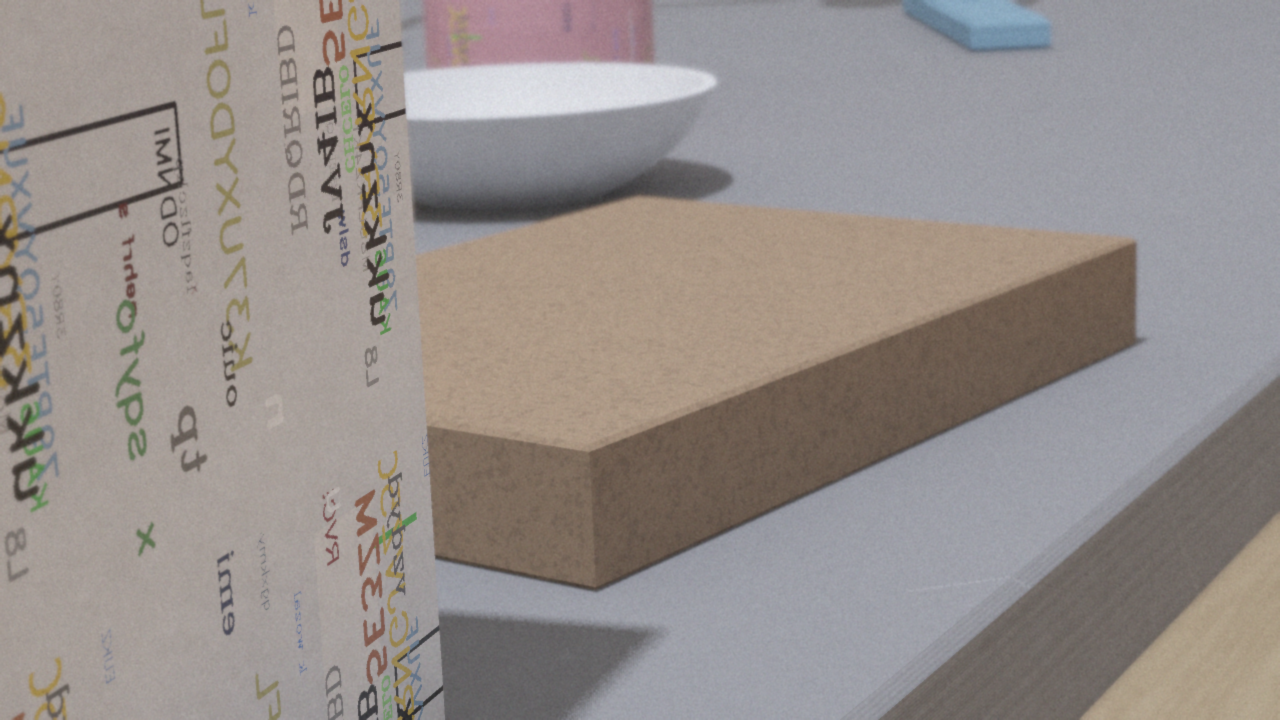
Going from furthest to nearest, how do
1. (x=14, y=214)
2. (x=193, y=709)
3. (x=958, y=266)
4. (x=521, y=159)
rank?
1. (x=521, y=159)
2. (x=958, y=266)
3. (x=193, y=709)
4. (x=14, y=214)

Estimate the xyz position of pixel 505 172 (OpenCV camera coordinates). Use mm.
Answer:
(-33, -46, 609)

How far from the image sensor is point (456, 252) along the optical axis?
46.7 centimetres

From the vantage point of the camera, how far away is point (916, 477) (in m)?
0.381

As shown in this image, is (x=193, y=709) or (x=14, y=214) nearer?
(x=14, y=214)

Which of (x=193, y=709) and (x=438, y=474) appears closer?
(x=193, y=709)

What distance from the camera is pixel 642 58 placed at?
0.778 m

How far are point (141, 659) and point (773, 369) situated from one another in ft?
0.532

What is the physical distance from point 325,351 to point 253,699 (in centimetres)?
3.6

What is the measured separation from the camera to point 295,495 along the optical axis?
9.65 inches

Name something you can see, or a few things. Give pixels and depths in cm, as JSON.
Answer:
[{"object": "box", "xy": [723, 365], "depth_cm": 37.0}]

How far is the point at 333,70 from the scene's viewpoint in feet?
0.817

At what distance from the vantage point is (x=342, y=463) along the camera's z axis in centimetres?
25.4

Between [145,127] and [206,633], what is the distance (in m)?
0.047

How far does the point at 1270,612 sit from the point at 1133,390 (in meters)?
2.077

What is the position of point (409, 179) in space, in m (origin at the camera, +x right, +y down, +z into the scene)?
(-0.025, -0.019, 0.267)

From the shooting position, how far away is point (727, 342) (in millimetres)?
385

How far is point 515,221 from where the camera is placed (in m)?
0.615
